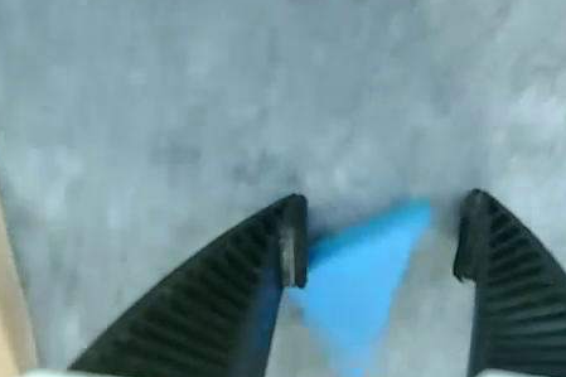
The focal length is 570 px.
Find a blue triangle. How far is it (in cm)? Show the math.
Pixel: (358, 266)
Edge pixels: (309, 259), (392, 295)
Span in the image = √((392 − 309)² + (295 − 259)²) = 90 px
Physical span ≈ 2.0 cm
Distance = focal length × physical span ÷ span in the image = 570 × 2.0 ÷ 90 = 12.7 cm
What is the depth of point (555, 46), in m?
0.109
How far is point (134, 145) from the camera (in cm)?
11.8
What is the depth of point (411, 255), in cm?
12.6
